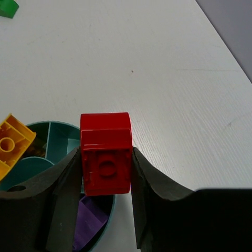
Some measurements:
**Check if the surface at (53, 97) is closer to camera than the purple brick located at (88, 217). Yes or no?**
no

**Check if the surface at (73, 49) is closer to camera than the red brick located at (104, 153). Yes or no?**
no

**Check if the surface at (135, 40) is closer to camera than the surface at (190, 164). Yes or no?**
no

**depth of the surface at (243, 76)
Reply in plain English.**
In this image, the depth of the surface at (243, 76) is roughly 13.4 inches.

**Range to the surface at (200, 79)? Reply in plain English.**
By my estimate, the surface at (200, 79) is 13.4 inches from the camera.

